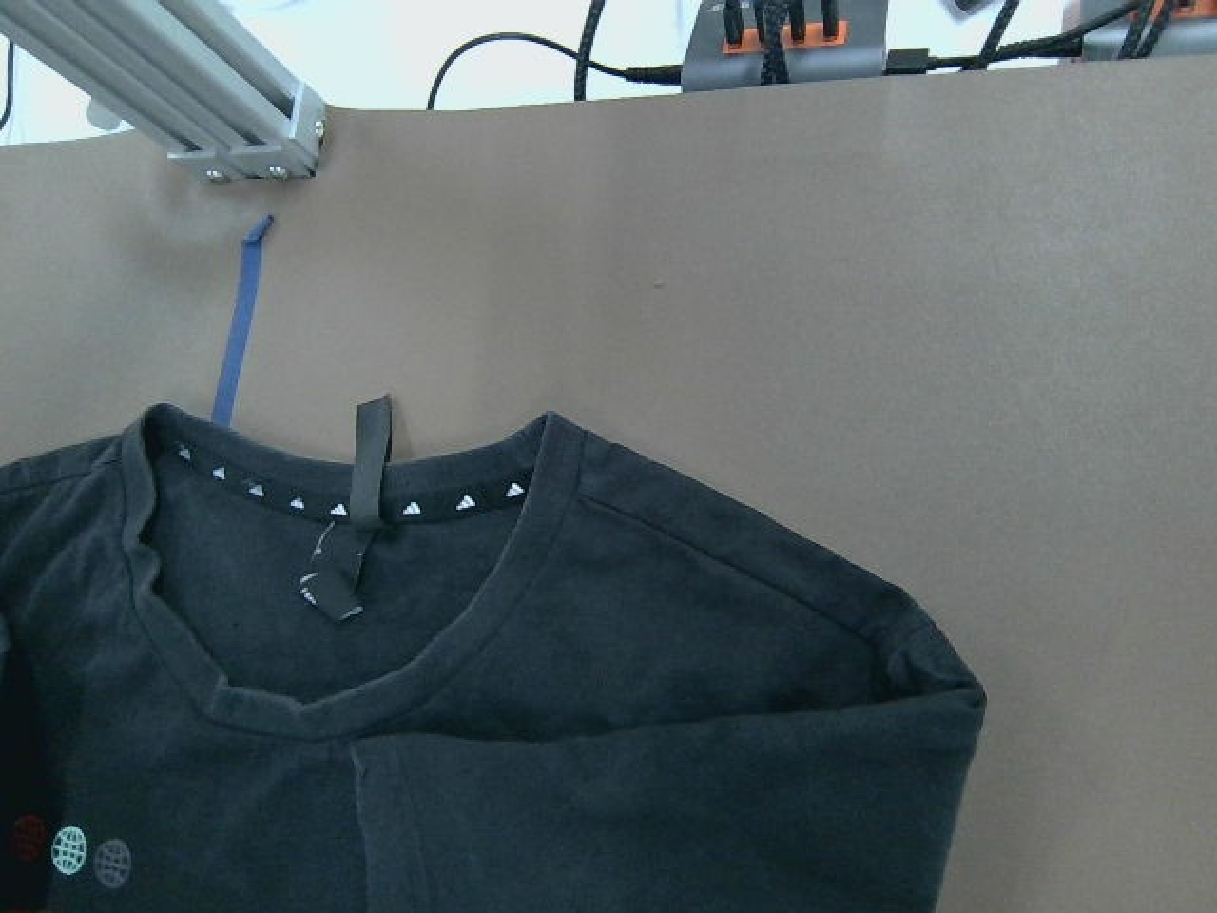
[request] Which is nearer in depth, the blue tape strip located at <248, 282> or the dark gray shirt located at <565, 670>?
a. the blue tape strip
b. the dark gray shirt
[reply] b
